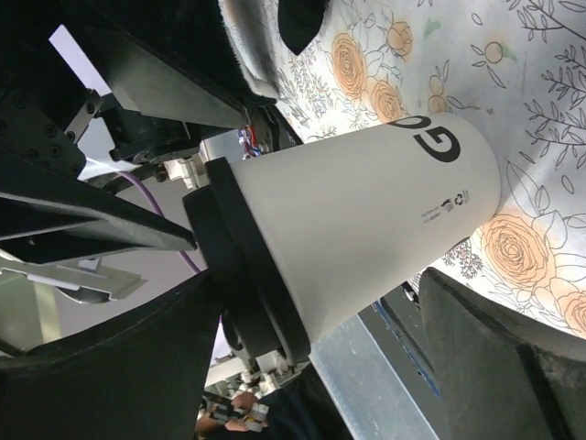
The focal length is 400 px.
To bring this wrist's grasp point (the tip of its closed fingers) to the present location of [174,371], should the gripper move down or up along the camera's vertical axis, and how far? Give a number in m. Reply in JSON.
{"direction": "down", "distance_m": 0.018}

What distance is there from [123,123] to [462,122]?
0.351m

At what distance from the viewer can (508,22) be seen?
13.7 cm

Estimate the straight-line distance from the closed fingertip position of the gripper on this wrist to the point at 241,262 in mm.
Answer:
34

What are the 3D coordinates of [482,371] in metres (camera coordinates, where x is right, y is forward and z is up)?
(0.043, 0.085, -0.034)

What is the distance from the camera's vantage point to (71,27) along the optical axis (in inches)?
7.26

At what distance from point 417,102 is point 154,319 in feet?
0.543

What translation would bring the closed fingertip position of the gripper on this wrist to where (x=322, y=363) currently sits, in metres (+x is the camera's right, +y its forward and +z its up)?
(0.044, 0.556, -0.237)

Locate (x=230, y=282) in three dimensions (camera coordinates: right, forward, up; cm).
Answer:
(-2.0, 12.8, -2.0)

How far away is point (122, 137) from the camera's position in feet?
1.371

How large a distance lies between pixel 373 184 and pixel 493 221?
7.7cm

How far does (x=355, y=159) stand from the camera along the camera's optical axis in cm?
15.3

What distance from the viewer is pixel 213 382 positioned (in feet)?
3.692

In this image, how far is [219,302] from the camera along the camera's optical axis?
0.459ft

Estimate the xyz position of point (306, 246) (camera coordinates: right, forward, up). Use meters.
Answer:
(0.005, 0.130, -0.009)

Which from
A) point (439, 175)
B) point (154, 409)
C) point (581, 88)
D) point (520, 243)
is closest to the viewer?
point (154, 409)

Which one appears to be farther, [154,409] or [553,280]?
[553,280]

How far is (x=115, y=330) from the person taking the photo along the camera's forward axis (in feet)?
0.290

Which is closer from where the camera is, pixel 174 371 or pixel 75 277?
pixel 174 371

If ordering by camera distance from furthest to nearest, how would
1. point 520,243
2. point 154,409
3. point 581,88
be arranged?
point 520,243 > point 581,88 > point 154,409

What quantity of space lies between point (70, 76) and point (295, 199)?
0.154m

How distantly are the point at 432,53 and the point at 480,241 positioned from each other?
0.095 m

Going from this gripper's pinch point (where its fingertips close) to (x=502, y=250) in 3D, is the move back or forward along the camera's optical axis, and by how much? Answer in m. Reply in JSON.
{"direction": "forward", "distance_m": 0.036}

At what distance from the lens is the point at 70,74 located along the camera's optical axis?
213 mm

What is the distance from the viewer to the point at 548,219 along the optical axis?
0.153 m

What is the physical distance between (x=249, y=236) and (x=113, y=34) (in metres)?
0.120

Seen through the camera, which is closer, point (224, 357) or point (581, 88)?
point (581, 88)
